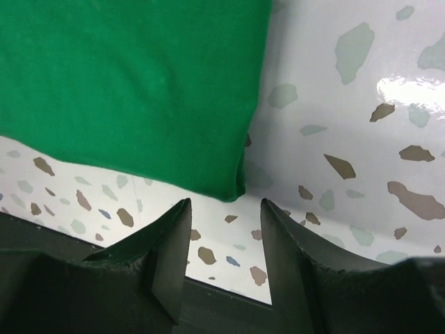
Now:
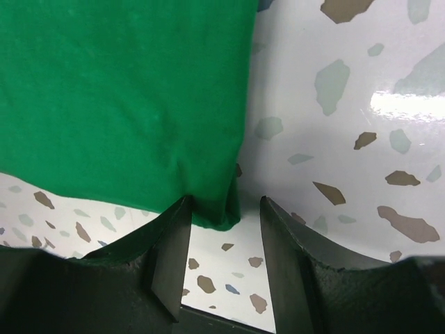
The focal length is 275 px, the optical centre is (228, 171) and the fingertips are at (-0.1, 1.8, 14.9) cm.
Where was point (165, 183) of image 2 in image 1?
[168, 152]
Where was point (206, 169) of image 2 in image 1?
[215, 138]
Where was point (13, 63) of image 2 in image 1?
[12, 15]
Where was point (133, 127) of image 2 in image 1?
[137, 90]
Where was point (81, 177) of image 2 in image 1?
[84, 142]
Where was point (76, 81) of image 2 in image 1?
[78, 36]
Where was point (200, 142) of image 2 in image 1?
[211, 108]
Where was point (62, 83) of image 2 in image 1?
[63, 39]
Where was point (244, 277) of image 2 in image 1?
[245, 249]
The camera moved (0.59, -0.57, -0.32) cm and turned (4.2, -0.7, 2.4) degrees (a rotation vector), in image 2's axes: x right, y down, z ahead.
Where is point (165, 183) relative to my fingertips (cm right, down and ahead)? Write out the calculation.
In image 1: (168, 152)
Lens distortion: small
Corrected for the turn = (168, 152) rotated by (-4.2, 0.7, -2.4) degrees = (171, 175)
Disparity in y = 175 - 183 = -8 px, too small to triangulate
Estimated depth ≈ 15.2 cm
Right of the camera = (x - centre x) * depth / focal length = (165 - 228) * 15.2 / 275 = -3.5 cm
Down from the camera = (y - centre y) * depth / focal length = (183 - 171) * 15.2 / 275 = 0.7 cm
Offset = (right, down, depth) - fingertips = (-3.5, 0.7, 15.2) - (-0.1, 1.8, 14.9) = (-3.4, -1.1, 0.3) cm
Between the fingers? maybe
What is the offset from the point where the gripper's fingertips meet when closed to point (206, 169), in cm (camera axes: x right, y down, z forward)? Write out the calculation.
In image 1: (215, 138)
Lens distortion: small
Corrected for the turn = (215, 138) rotated by (-4.2, 0.7, -2.4) degrees = (217, 159)
Disparity in x = 217 - 206 = 11 px
Pixels from centre = 217 - 228 = -11 px
Depth = (focal length * move right - pixels from centre * move ahead) / disparity = (275 * 0.59 - (-11) * (-0.32)) / 11 = (162.25 - 3.52) / 11 = 158.73 / 11 = 14.4 cm
Right of the camera = (x - centre x) * depth / focal length = (206 - 228) * 14.4 / 275 = -1.2 cm
Down from the camera = (y - centre y) * depth / focal length = (169 - 171) * 14.4 / 275 = -0.1 cm
Offset = (right, down, depth) - fingertips = (-1.2, -0.1, 14.4) - (-0.1, 1.8, 14.9) = (-1.1, -1.9, -0.5) cm
Between the fingers? maybe
